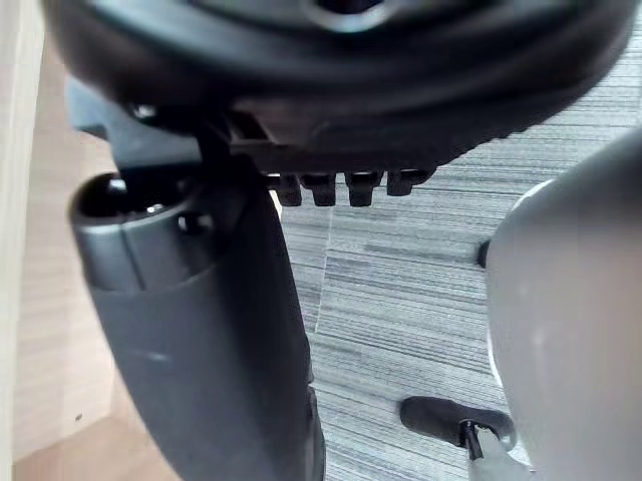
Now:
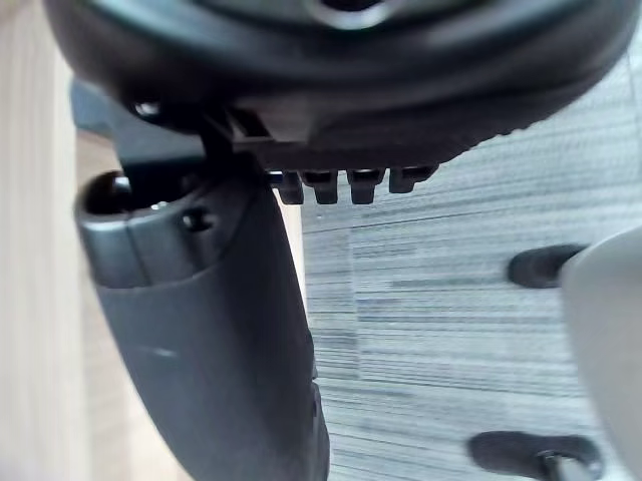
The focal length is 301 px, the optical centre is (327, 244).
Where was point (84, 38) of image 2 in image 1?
on the gripper
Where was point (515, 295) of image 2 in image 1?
[477, 277]
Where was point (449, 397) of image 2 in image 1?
[394, 360]
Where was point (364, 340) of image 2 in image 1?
[327, 296]
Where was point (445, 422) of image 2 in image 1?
[385, 382]
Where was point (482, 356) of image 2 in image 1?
[433, 328]
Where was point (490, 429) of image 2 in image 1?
[422, 394]
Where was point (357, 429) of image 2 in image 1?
hidden
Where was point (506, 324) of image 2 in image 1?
[462, 302]
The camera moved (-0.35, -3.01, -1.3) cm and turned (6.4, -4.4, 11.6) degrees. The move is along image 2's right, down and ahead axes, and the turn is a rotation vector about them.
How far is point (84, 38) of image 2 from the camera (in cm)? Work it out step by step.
Match in image 1: it moves with the camera, so can't triangulate
Estimated depth ≈ 4.1 cm
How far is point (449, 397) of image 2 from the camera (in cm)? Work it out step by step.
Match in image 1: (394, 360)
Lens distortion: small
Corrected for the turn = (394, 360) rotated by (-6.4, 4.4, -11.6) degrees = (450, 384)
Disparity in y = 384 − 397 = -13 px
Pixels from centre = 384 − 244 = 140 px
Depth = (focal length × move down − pixels from centre × move ahead) ÷ disparity = (301 × (-3.01) − 140 × (-1.3)) ÷ (-13) = (-906.01 − (-182)) ÷ (-13) = -724.01 ÷ (-13) = 55.7 cm
